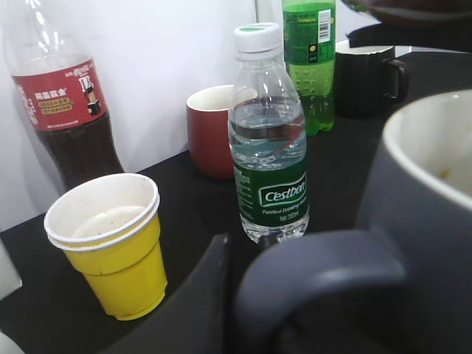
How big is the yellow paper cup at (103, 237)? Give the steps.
Actual size ≈ 9.4 cm
Edge pixels: (98, 178), (111, 314)
Size in the image = √((111 − 98)² + (314 − 178)²) = 137 px
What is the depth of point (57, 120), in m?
0.28
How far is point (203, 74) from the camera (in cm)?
45.1
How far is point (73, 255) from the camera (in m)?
0.21
